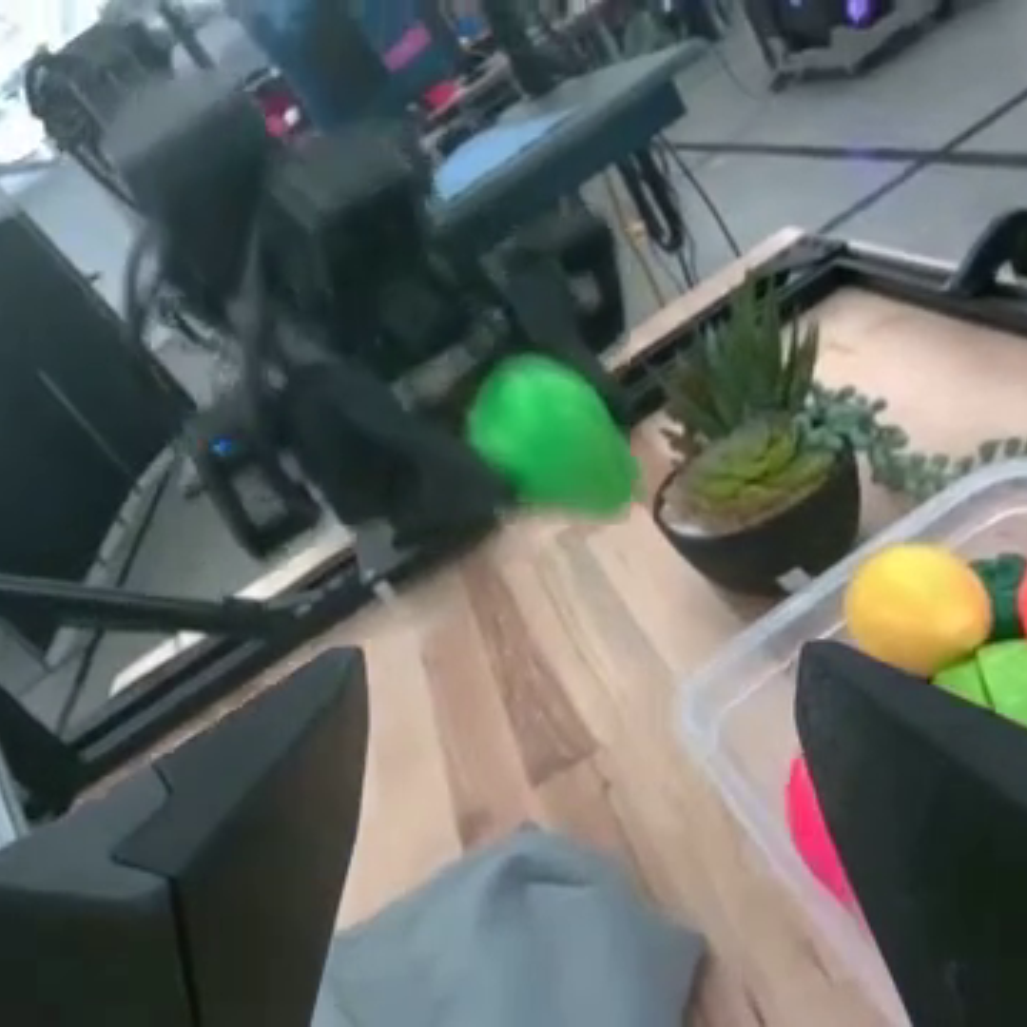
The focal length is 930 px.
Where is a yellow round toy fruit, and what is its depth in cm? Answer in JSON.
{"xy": [914, 603], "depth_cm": 29.4}
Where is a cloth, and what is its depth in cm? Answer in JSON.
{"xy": [529, 942], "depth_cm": 31.9}
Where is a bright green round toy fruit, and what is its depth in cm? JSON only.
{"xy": [1017, 680], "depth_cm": 26.5}
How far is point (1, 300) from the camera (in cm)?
468.3
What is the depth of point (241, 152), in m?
0.346
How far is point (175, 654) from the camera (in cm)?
80.7
